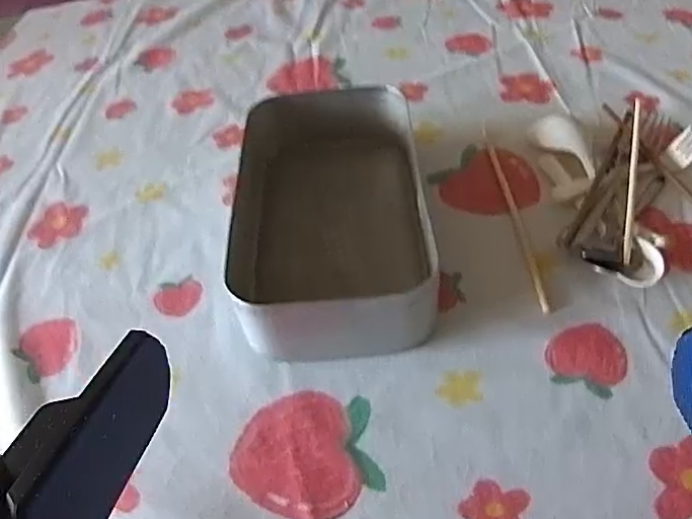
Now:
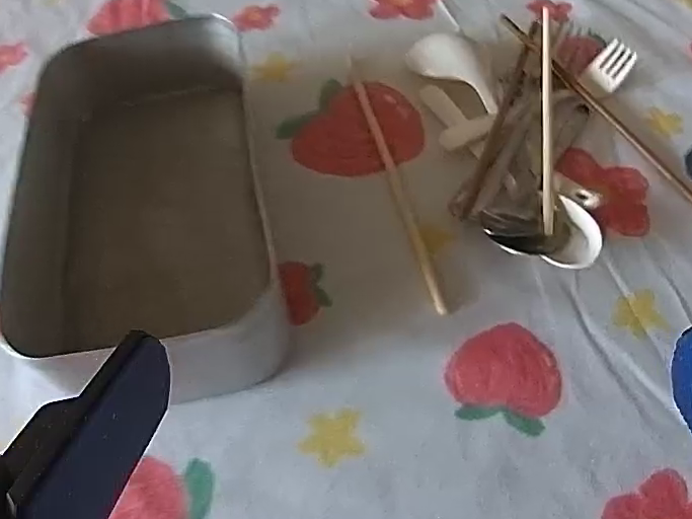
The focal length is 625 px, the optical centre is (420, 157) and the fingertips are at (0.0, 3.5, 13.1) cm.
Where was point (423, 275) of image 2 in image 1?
[534, 285]
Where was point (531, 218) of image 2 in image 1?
[614, 251]
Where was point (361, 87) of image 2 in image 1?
[493, 152]
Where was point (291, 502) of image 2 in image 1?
[426, 429]
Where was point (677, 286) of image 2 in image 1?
out of view
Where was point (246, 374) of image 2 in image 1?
[403, 338]
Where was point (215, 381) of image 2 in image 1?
[378, 343]
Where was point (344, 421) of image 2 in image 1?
[469, 377]
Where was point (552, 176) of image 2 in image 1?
[632, 224]
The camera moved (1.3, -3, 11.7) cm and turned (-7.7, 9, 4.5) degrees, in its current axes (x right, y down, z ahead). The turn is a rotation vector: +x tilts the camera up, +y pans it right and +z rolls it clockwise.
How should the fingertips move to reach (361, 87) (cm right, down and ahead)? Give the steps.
Match in image 1: (493, 152)
Lens distortion: small
Without the rotation = (493, 152) rotated by (7.7, -9, -4.5) degrees = (391, 66)
Shift in x = 391 − 361 = 30 px
Pixels from centre = 391 − 420 = -29 px
Depth = (focal length × move right − pixels from centre × move ahead) ÷ shift = (625 × 1.3 − (-29) × 11.7) ÷ 30 = (812.5 − (-339.3)) ÷ 30 = 1151.8 ÷ 30 = 38.4 cm
Right of the camera = (x − centre x) × depth ÷ focal length = (361 − 420) × 38.4 ÷ 625 = -3.6 cm
Down from the camera = (y − centre y) × depth ÷ focal length = (87 − 157) × 38.4 ÷ 625 = -4.3 cm
From the fingertips = (right, down, depth) − fingertips = (-3.6, -4.3, 38.4) − (0.0, 3.5, 13.1) = (-3.6, -7.8, 25.3) cm
Between the fingers? no
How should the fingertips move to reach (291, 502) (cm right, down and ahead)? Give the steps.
Match in image 1: (426, 429)
Lens distortion: too large to triangulate
Depth by eye ≈ 21.5 cm
Right of the camera ≈ -5.1 cm
Down from the camera ≈ 13.5 cm
From the fingertips = (right, down, depth) − fingertips = (-5.1, 13.5, 21.5) − (0.0, 3.5, 13.1) = (-5.1, 10.0, 8.4) cm
Between the fingers? no
